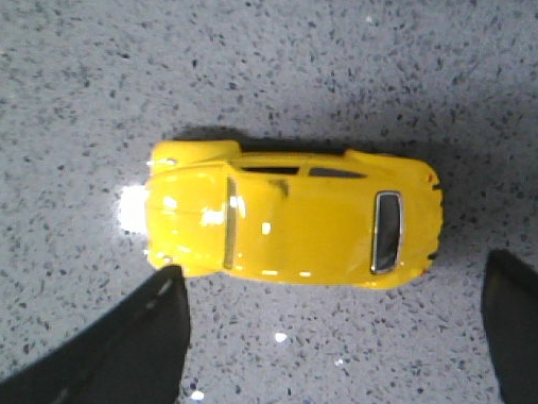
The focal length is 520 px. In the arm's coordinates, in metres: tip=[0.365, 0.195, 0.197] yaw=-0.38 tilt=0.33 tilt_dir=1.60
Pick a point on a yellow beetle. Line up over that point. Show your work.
Yellow beetle: pixel (353, 217)
Where the gripper would land: (362, 248)
Offset right in the image: about -0.003 m
Offset up in the image: about 0.010 m
Image right, in the arm's axes = (cos(yaw), sin(yaw)) = (cos(-0.38), sin(-0.38)) = (0.929, -0.371)
Image up, in the arm's axes = (-sin(yaw), cos(yaw)) = (0.371, 0.929)
Move = offset right * image right + offset up * image up = -0.003 * (0.929, -0.371) + 0.010 * (0.371, 0.929) = (0.001, 0.010) m
Target = tip + move = (0.365, 0.195) + (0.001, 0.010) = (0.366, 0.205) m
Length of the move = sqrt(0.001^2 + 0.010^2) = 0.010 m
Lined up before moving (within 0.02 m)? 0.010 < 0.02, so yes
